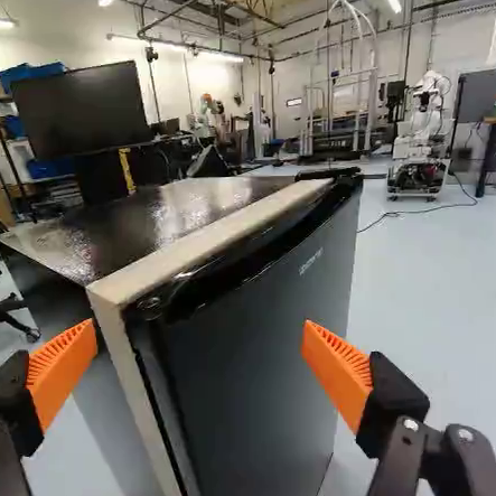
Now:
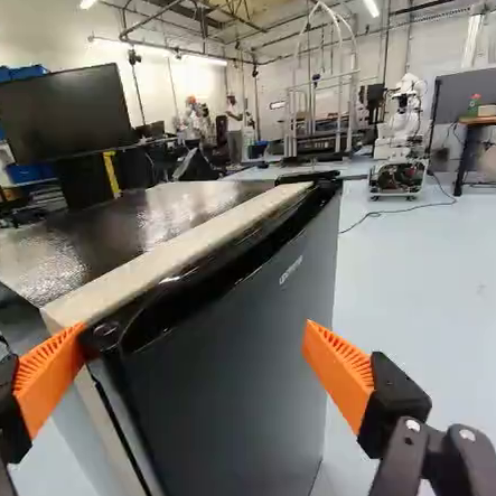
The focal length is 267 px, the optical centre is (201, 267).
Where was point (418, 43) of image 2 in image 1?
[441, 39]
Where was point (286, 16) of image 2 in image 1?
[304, 12]
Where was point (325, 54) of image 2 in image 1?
[344, 50]
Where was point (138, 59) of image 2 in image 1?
[155, 57]
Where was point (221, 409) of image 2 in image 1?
[243, 388]
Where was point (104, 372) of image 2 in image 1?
[148, 340]
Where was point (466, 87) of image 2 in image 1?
[491, 86]
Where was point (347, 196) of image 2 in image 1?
[365, 195]
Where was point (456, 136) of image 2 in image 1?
[479, 135]
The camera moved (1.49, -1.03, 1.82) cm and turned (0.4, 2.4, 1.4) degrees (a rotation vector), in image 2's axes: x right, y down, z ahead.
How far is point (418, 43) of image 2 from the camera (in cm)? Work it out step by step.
Same point in image 1: (441, 39)
Lens distortion: too large to triangulate
Depth by eye: about 577.6 cm
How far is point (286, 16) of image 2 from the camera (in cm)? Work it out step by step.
Same point in image 1: (304, 12)
Lens distortion: too large to triangulate
Depth by eye: about 674.0 cm
